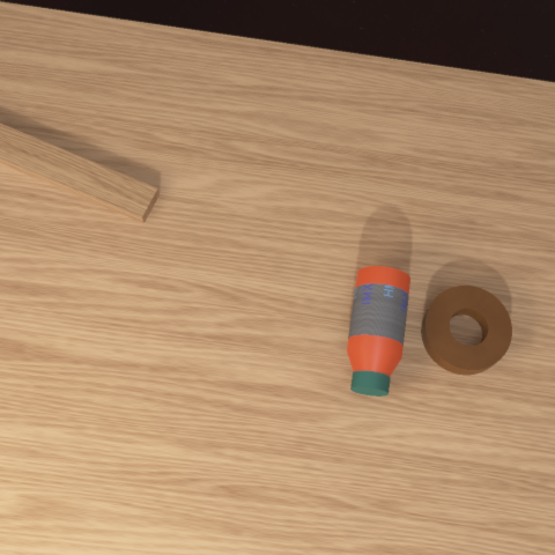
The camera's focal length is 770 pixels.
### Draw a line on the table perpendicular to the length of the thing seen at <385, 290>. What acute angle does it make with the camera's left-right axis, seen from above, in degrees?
8

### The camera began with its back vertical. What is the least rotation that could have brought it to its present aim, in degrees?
71

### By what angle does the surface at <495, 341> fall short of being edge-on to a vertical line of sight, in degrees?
90

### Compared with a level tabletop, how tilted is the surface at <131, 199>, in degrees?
0

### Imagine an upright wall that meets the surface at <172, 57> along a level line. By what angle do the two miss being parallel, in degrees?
90

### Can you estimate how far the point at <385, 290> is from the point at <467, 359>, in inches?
3

